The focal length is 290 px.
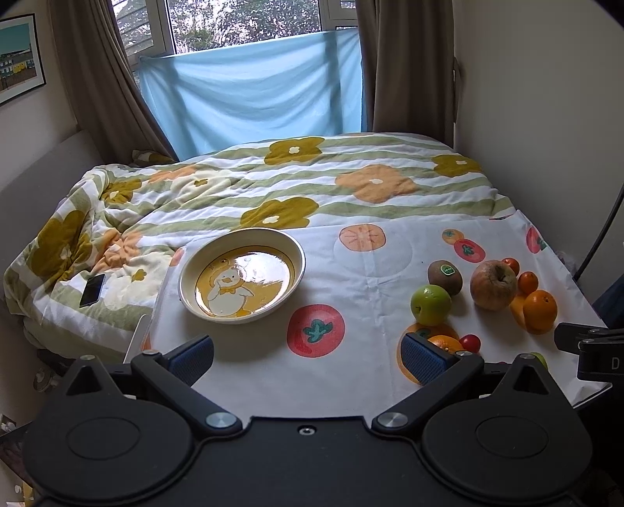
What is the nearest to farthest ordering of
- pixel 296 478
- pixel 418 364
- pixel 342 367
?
pixel 296 478, pixel 418 364, pixel 342 367

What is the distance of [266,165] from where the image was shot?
1.212 meters

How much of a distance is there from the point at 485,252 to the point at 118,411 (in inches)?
21.33

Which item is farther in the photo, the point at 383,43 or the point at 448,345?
the point at 383,43

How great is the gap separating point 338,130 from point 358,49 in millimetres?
532

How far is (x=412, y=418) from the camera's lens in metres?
0.061

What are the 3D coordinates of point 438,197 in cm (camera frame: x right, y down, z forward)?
(45.5, -25.3, 91.2)

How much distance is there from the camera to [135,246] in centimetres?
91.0

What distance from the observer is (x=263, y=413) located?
0.301 m

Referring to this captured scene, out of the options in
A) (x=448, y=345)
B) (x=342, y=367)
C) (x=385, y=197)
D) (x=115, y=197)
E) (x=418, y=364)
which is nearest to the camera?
(x=418, y=364)

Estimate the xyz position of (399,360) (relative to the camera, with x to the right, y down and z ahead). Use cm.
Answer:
(11.4, 11.1, 33.3)

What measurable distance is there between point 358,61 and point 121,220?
148.5 centimetres

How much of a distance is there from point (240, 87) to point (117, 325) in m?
1.418

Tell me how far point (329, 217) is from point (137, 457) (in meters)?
0.828

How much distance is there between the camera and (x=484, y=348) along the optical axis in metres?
0.323

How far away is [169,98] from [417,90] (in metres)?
1.439

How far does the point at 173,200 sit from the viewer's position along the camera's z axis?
1071 millimetres

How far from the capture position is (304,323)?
1.278ft

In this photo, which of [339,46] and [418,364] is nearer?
[418,364]

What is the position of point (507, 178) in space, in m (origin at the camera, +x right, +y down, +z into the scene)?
(0.887, -0.404, 1.015)

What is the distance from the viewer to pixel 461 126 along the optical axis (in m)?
1.289

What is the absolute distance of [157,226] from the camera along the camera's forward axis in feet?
3.243

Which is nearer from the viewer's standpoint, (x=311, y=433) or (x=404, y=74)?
(x=311, y=433)
